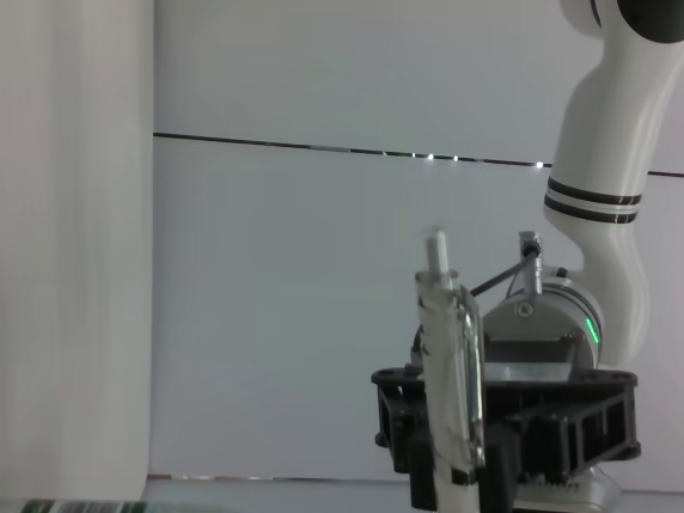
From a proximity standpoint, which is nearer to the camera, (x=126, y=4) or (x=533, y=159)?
(x=126, y=4)

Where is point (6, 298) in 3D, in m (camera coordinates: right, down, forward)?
(-0.171, 0.022, 0.379)

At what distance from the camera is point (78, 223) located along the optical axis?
503 millimetres

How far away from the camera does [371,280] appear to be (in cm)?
84.2

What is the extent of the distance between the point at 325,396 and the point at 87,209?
1.417 ft

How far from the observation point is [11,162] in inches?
14.77

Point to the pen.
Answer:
(451,376)

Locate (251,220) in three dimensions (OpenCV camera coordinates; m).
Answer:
(-0.102, -0.040, 0.821)

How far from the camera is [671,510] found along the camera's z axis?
889 mm

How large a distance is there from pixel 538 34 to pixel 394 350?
39.2 cm

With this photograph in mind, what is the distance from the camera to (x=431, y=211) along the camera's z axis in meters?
0.828

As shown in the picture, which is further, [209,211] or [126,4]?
[209,211]

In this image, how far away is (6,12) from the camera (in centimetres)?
35.6

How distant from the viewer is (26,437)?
0.425 metres

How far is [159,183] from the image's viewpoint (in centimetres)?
81.0

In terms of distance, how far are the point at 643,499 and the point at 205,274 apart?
61.5 cm

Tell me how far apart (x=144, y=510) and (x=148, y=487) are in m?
0.566
